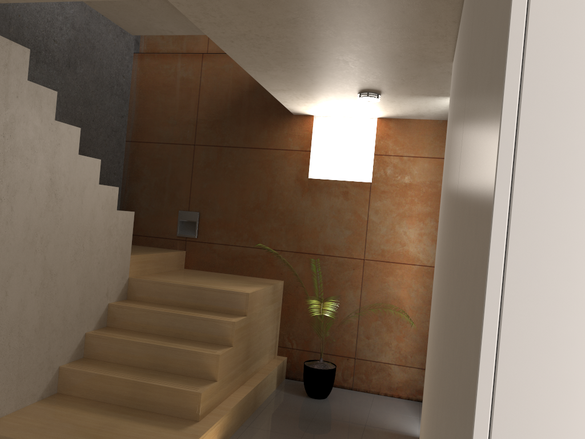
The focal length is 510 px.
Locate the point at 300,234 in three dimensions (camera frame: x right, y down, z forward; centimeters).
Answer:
(8, 14, 483)

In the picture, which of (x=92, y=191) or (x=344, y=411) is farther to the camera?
(x=344, y=411)

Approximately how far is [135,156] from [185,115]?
2.28 ft

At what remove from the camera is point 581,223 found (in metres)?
0.63

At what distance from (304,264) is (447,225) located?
299 centimetres

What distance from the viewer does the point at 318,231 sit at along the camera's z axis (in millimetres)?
4789

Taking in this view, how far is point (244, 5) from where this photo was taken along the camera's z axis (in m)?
2.45

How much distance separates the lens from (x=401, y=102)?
13.3 feet

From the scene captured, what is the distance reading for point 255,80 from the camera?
4.98 meters

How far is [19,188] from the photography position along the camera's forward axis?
2964 millimetres

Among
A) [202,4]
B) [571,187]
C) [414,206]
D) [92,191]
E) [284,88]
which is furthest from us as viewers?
[414,206]

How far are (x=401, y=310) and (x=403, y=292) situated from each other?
0.17 metres

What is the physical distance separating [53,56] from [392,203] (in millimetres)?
3170

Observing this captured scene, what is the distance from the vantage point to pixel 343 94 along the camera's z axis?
394cm

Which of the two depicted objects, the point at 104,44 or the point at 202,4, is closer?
the point at 202,4

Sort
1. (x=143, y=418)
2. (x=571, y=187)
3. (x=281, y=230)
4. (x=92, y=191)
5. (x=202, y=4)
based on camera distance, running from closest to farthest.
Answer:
1. (x=571, y=187)
2. (x=202, y=4)
3. (x=143, y=418)
4. (x=92, y=191)
5. (x=281, y=230)

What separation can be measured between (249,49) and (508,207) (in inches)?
106

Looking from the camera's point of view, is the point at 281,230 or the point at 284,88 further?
the point at 281,230

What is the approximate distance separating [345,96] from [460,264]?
309 cm

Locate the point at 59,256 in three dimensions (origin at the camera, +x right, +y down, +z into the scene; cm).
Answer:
(-154, 25, 334)

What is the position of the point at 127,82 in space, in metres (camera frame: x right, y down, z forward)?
(-1.71, -1.43, 5.27)

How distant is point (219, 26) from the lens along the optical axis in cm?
275

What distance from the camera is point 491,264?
25.9 inches
